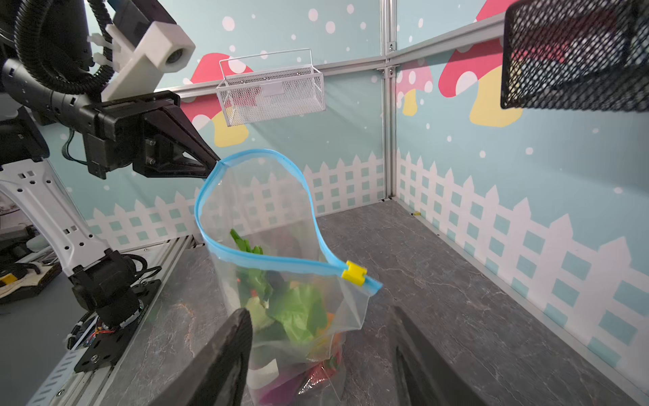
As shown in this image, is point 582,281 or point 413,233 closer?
point 582,281

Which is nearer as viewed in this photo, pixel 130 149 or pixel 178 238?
pixel 130 149

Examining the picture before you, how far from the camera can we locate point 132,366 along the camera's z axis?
1.305 ft

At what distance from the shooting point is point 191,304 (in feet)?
1.659

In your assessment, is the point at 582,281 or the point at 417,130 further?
the point at 417,130

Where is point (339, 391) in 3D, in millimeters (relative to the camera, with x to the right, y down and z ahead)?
(29, 263, 322)

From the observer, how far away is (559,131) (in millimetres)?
335

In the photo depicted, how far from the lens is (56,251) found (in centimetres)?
39.5

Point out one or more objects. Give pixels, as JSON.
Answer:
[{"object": "zipper", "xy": [266, 258]}]

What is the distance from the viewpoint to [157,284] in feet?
1.853

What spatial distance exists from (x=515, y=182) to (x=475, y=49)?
252 mm

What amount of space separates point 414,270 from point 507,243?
0.599 ft

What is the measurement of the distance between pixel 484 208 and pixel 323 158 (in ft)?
1.560

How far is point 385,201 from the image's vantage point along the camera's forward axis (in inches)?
31.10

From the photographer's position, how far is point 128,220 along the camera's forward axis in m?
0.727

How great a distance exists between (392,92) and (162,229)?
86.9 centimetres

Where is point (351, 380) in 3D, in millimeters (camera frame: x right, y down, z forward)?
(48, 256, 333)

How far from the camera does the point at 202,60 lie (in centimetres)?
62.4
